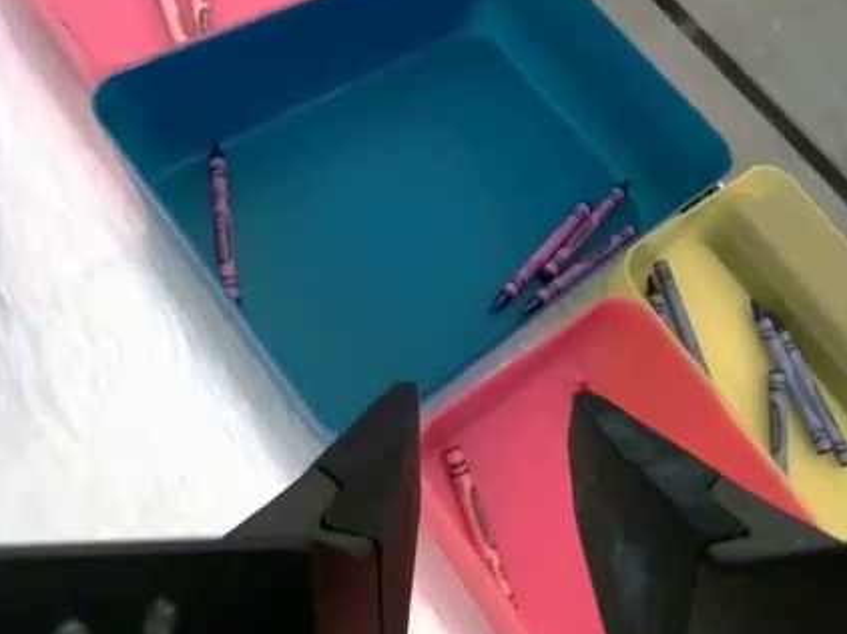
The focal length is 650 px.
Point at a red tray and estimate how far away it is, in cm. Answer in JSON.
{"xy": [538, 472], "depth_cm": 30.7}
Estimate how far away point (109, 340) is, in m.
0.289
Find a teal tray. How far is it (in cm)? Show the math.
Position in the image: (392, 167)
Edge pixels: (313, 1), (535, 299)
Apparent size = sqrt((535 - 313)^2 + (299 - 1)^2) = 372 px
Physical size ≈ 18.8 cm
Distance = focal length * physical size / apparent size = 650 * 18.8 / 372 = 32.8 cm
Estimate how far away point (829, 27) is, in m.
1.882
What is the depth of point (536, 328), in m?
0.343
